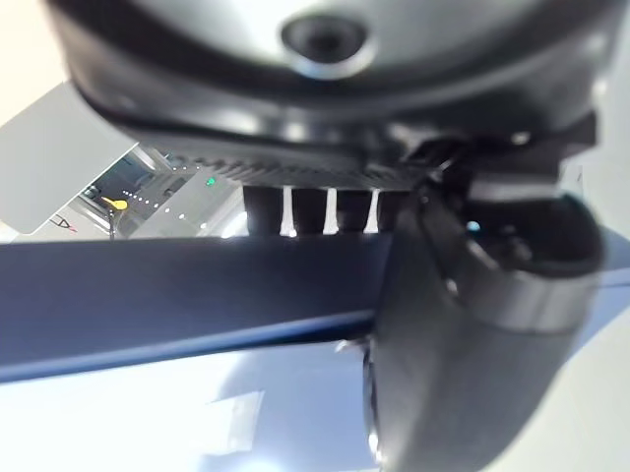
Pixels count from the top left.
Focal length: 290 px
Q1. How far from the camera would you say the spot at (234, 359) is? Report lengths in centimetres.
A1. Relative to the camera, the spot at (234, 359) sits at a depth of 6.7 centimetres.

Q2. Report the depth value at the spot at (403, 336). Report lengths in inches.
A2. The spot at (403, 336) is at a depth of 2.4 inches.

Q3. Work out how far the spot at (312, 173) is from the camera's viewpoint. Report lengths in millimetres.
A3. The distance from the camera to the spot at (312, 173) is 69 millimetres.

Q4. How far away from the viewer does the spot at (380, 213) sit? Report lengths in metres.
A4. The spot at (380, 213) has a depth from the camera of 0.114 metres.

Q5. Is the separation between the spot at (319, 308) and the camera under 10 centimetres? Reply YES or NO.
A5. YES

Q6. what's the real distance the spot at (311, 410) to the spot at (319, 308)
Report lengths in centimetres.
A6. In the real scene, the spot at (311, 410) and the spot at (319, 308) are separated by 4.8 centimetres, point to point.

